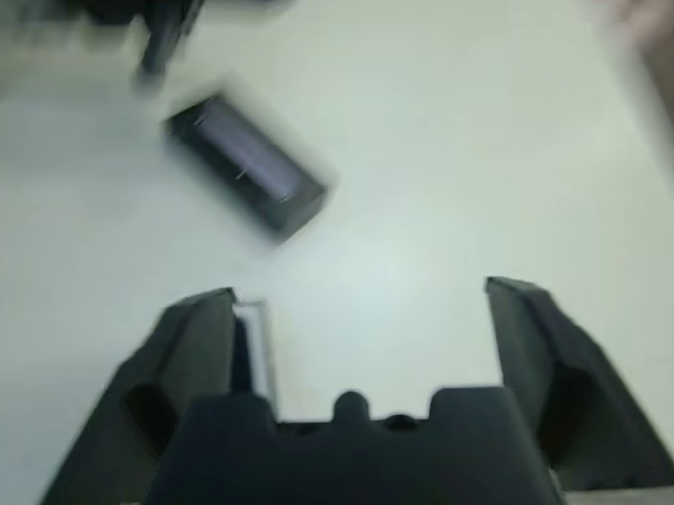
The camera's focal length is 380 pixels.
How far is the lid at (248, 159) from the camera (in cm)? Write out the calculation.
Real size ≈ 4.7 cm
Edge pixels: (225, 184), (269, 138)
Size in the image = sqrt((269 - 225)^2 + (184 - 138)^2) = 64 px
Distance from the camera = focal length * real size / size in the image = 380 * 4.7 / 64 = 27.9 cm
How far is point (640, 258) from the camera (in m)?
0.415
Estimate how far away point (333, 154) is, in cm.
32.1
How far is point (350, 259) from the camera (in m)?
0.290
